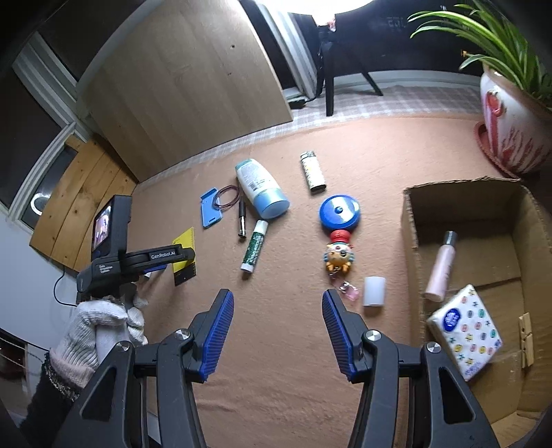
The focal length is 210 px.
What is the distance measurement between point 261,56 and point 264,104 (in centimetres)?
11.0

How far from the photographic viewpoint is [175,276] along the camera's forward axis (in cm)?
32.0

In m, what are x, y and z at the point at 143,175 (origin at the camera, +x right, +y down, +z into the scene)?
(-0.440, -0.209, 0.581)

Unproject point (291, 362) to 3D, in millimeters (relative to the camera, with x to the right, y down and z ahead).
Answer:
(14, 128, 194)

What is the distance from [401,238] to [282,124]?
0.34 metres

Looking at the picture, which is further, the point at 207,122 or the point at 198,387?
the point at 207,122

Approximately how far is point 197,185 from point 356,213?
0.33 metres

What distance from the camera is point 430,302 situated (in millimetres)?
160

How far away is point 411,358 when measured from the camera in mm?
63

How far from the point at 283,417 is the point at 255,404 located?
3.5 centimetres

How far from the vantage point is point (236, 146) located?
43.7 centimetres

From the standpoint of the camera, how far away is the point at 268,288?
0.25m

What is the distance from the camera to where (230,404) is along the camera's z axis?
0.19m

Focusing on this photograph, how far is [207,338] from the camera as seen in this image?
0.07 m

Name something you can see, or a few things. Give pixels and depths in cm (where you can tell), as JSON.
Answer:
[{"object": "pink bottle", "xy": [442, 265], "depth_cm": 15.2}, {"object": "potted plant", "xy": [514, 138]}, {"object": "blue round disc", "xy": [340, 212], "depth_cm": 23.9}, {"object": "lighter", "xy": [312, 171], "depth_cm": 29.3}, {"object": "cardboard box", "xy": [411, 221], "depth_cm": 14.9}, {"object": "wooden board", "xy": [186, 86], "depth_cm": 35.2}]

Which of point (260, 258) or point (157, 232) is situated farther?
point (157, 232)

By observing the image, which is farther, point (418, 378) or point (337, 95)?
point (337, 95)

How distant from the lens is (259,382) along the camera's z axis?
0.635 ft
